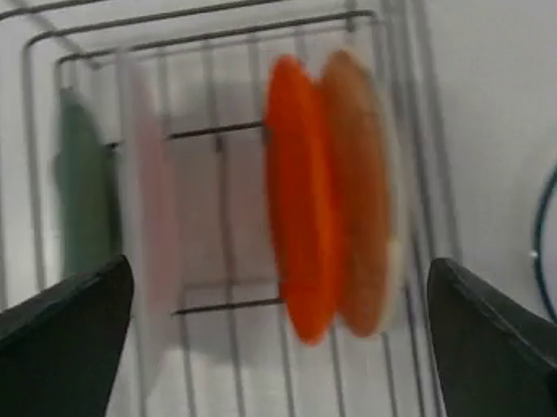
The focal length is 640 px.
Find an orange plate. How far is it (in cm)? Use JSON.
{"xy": [304, 185], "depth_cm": 29.2}
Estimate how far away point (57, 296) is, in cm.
11.4
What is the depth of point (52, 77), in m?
0.440
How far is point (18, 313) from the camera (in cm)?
10.5
